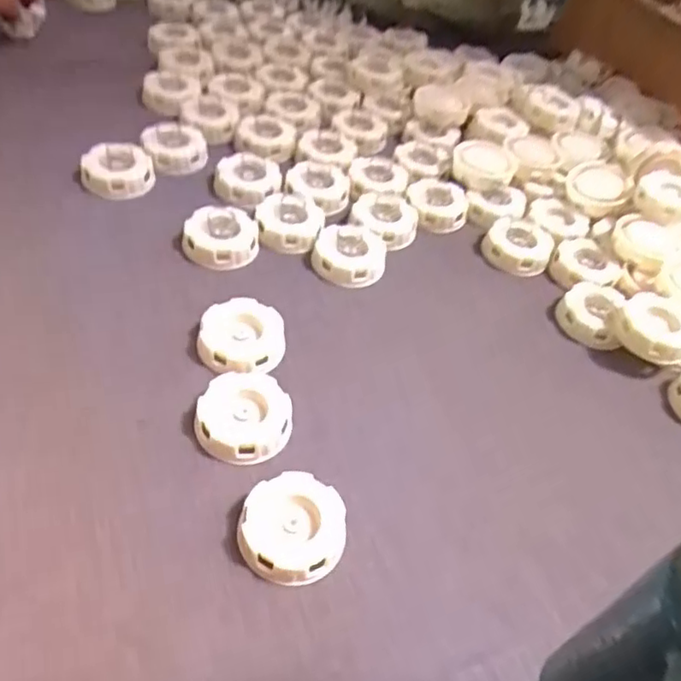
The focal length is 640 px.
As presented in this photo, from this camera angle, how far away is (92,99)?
0.662 m

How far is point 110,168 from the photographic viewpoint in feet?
1.914

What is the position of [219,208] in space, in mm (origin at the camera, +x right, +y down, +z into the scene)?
(-105, -115, 555)

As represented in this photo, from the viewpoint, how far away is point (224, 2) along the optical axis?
900mm

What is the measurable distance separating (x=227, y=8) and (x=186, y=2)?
58 millimetres

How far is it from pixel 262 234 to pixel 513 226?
235 millimetres

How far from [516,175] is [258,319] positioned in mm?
334

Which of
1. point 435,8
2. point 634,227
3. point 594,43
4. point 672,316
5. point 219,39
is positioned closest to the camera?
point 672,316

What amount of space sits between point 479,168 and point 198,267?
0.305m

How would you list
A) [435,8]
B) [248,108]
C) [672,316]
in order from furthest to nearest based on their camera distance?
[435,8]
[248,108]
[672,316]

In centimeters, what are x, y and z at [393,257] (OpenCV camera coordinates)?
(4.8, -7.5, 57.5)

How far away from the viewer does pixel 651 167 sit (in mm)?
638

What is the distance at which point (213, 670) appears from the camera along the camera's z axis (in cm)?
33.6

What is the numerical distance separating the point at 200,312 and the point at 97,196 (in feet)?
0.623

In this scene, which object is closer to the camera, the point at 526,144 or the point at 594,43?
the point at 526,144

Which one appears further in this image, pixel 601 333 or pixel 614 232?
pixel 614 232

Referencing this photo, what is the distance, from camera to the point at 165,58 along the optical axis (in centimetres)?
73.3

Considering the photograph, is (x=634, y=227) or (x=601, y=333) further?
(x=634, y=227)

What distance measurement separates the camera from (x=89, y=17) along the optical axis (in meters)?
0.825

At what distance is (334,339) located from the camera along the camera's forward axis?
515 mm

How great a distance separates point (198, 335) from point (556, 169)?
16.91 inches

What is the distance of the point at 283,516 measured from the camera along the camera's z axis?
0.377m

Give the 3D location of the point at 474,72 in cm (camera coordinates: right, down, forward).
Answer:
(17.1, -34.3, 81.5)
